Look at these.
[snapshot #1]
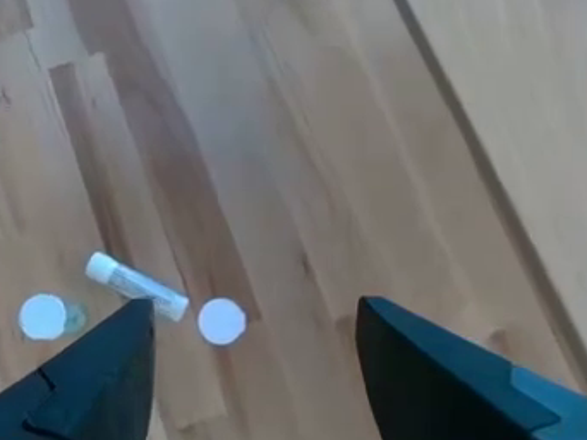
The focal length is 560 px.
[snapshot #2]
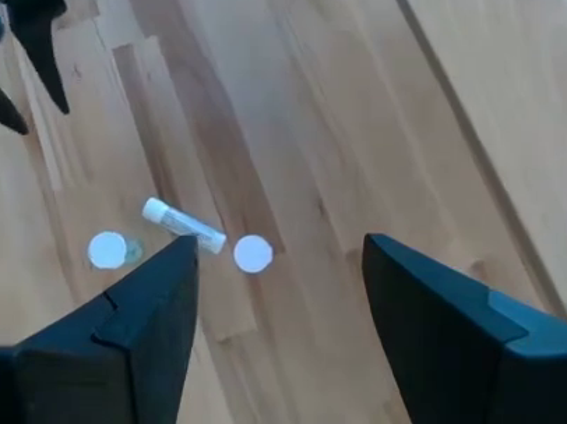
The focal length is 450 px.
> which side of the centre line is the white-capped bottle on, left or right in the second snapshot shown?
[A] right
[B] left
B
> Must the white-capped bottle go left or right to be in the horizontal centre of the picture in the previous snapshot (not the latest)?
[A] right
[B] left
A
